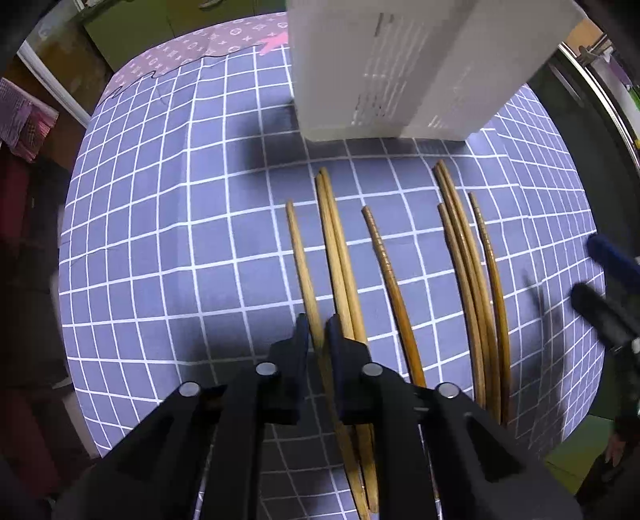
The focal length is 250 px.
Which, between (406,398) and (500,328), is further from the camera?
(500,328)

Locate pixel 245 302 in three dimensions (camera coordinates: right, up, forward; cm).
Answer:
(-4.0, -2.2, 13.0)

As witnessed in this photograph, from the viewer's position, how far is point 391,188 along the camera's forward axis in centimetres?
14.4

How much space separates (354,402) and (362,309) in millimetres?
68

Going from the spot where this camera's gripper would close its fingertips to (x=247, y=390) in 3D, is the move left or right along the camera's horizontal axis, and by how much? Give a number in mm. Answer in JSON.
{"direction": "left", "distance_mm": 22}

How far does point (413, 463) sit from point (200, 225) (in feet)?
0.492

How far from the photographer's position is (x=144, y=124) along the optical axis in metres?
0.148

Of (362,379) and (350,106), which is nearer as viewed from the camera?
(362,379)

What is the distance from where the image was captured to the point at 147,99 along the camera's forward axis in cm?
15.3

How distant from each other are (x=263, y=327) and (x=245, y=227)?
5.8 cm

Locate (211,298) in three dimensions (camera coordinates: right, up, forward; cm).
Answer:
(-6.0, -2.0, 12.9)

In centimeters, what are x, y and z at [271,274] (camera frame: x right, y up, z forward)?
(-2.5, -0.6, 13.3)

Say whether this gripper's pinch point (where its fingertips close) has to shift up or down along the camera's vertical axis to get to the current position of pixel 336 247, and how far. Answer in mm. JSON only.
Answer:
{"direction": "up", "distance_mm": 43}

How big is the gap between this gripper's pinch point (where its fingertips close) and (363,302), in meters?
0.029

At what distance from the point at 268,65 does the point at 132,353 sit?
0.813 ft

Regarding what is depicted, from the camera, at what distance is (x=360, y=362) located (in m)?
0.086

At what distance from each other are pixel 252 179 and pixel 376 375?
12.6 centimetres

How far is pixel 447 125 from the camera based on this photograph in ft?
0.430

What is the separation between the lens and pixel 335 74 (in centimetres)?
8.9

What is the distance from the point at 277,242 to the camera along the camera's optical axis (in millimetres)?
136

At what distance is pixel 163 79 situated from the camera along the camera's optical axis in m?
0.157

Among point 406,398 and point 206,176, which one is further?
point 206,176

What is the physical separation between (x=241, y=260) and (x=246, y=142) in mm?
80

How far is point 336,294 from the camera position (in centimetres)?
13.1

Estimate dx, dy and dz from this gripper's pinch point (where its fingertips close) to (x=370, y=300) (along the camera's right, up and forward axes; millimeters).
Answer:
(29, 14, 2)
